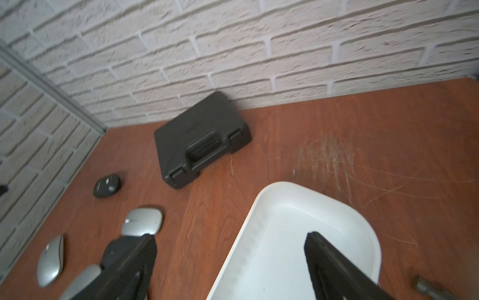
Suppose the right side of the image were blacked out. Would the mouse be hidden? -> No.
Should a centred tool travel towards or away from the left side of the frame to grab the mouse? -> Towards.
